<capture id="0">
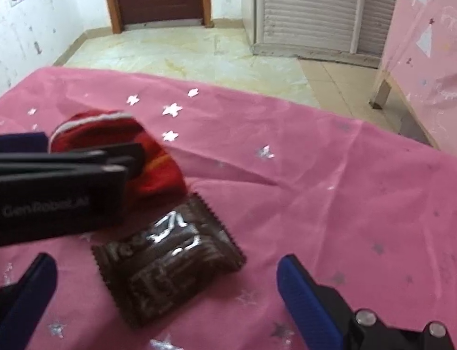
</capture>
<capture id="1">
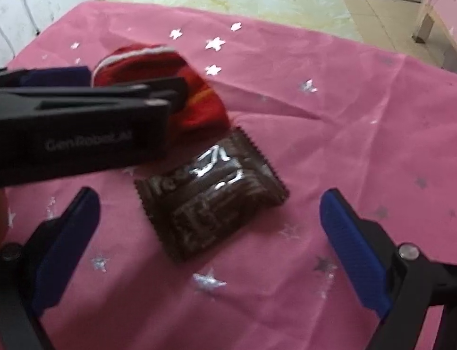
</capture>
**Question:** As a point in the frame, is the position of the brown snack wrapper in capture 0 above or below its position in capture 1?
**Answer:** below

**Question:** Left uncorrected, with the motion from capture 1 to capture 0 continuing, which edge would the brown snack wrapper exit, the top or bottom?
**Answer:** bottom

